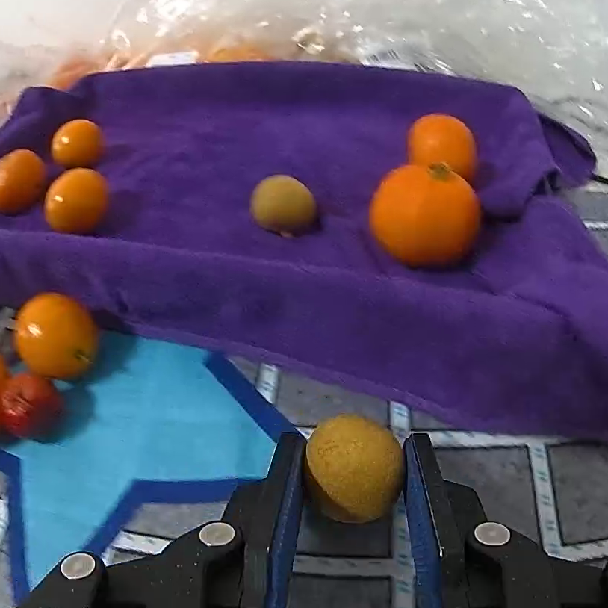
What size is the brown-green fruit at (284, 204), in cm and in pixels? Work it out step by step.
Real span: about 2.4 cm
Opposite edges: (263, 226), (304, 185)
Apparent span = sqrt((304 - 263)^2 + (226 - 185)^2) = 58 px
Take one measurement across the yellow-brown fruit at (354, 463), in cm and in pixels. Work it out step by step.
Real span: about 2.8 cm
Opposite edges: (354, 414), (354, 523)
Apparent span = 523 - 414 = 109 px
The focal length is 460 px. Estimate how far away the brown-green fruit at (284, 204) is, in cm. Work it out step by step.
Distance from the camera = focal length * real span / apparent span = 460 * 2.4 / 58 = 19.0 cm
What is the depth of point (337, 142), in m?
0.252
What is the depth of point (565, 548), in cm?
11.0
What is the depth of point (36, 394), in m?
0.124
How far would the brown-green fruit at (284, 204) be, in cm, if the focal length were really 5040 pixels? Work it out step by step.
Distance from the camera = focal length * real span / apparent span = 5040 * 2.4 / 58 = 208.6 cm
